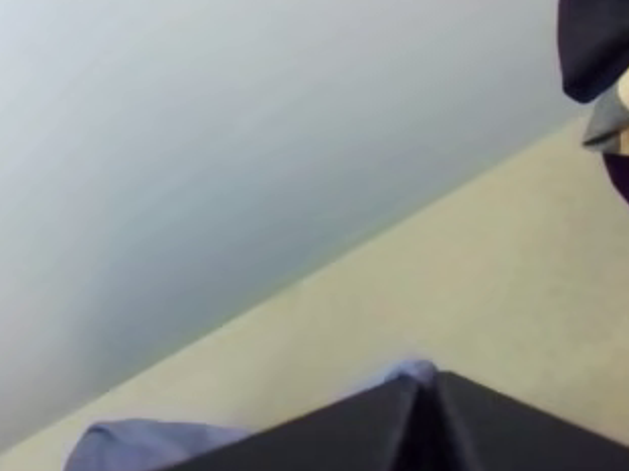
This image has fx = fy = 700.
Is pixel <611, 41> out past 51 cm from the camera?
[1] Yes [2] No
[2] No
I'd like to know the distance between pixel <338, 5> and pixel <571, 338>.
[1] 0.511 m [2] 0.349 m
[2] 0.349 m
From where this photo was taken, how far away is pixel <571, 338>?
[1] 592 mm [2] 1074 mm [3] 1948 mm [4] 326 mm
[4] 326 mm
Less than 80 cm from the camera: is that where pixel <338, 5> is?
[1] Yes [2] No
[1] Yes
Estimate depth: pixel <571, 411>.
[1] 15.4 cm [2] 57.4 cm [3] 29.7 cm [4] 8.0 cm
[3] 29.7 cm
